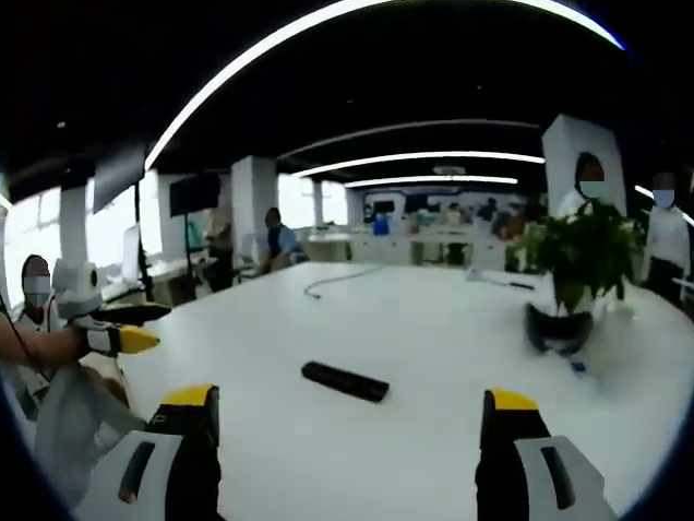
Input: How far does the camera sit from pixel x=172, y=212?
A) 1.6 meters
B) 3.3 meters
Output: A)
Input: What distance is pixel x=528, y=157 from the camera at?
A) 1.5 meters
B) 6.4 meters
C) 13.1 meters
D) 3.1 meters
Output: D)
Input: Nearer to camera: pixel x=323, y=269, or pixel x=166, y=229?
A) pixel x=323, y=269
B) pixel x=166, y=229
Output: A)
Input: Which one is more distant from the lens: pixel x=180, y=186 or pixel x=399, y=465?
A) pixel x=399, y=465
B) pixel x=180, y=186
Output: B)
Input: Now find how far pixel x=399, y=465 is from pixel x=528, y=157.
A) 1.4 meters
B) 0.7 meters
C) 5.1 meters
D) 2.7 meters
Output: C)
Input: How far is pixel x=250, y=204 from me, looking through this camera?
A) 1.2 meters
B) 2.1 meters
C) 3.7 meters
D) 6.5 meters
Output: C)
